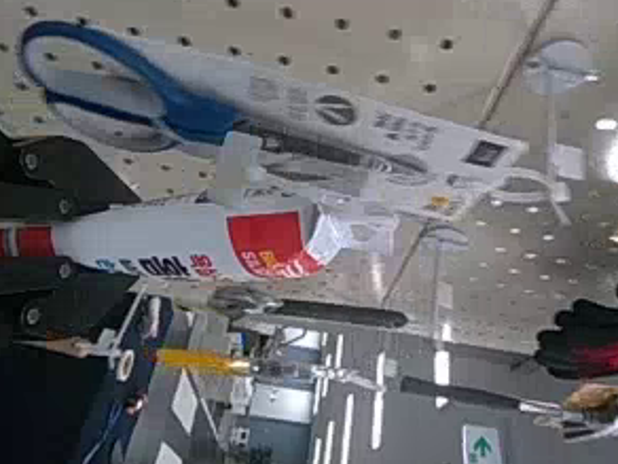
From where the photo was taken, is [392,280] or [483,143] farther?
[392,280]

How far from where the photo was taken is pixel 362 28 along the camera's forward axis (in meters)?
0.245

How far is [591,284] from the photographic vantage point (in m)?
0.419

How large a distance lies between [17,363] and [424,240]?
161.2 centimetres

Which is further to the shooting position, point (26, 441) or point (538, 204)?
point (26, 441)

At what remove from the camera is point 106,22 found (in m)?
0.265

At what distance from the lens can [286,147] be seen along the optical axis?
206 millimetres

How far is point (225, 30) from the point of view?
25.8cm

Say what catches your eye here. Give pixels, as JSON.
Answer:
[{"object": "tube", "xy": [166, 242]}]

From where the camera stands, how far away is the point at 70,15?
0.265 metres

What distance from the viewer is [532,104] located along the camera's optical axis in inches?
10.50

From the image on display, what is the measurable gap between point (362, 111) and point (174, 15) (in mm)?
142

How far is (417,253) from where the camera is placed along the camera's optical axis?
1.360ft

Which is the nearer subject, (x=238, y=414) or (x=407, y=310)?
(x=407, y=310)

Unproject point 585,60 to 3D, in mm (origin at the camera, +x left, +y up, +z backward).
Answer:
(-146, 91, -238)

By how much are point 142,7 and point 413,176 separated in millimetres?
174

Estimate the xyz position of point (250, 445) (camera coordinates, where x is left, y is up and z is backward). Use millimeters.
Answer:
(534, -1975, -4190)

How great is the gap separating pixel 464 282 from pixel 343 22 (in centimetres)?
29.3
